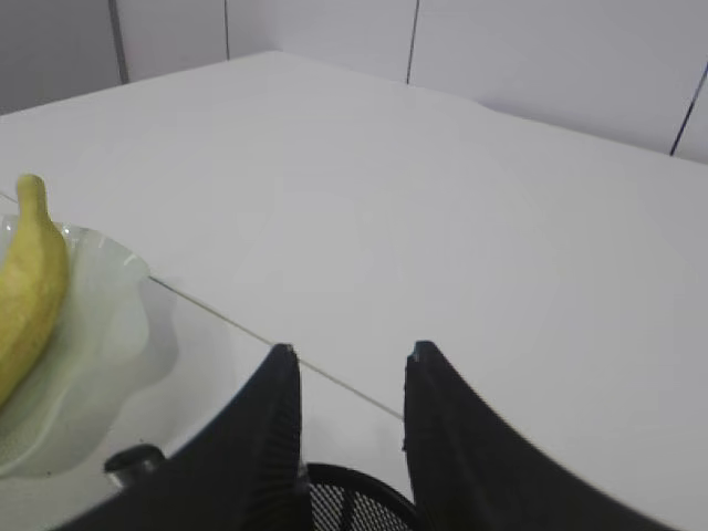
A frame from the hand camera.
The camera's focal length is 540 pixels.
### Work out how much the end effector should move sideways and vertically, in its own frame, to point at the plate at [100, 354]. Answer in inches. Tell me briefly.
Move 5.7 inches to the left and 4.7 inches down.

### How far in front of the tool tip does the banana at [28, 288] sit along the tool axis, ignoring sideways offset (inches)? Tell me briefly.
7.9 inches more.

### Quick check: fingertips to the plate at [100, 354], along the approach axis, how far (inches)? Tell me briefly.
Estimated 6.7 inches.

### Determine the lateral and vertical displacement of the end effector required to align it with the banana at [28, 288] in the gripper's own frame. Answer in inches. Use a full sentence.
The gripper should go 7.7 inches to the left and 3.6 inches down.

